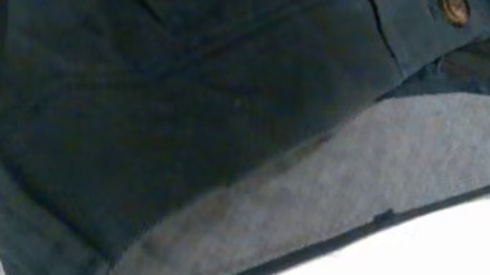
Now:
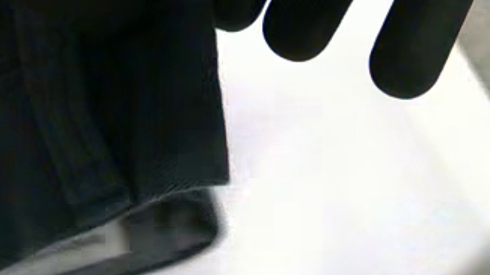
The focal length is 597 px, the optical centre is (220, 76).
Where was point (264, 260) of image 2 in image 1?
out of view
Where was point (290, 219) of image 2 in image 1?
out of view
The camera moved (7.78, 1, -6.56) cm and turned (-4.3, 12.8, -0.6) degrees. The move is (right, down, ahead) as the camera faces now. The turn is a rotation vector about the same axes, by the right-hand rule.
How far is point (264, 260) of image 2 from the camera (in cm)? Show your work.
Match in image 1: out of view, so can't triangulate
Depth ~ 30.8 cm
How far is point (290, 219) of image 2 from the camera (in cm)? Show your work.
Match in image 1: out of view, so can't triangulate
Depth ~ 33.3 cm
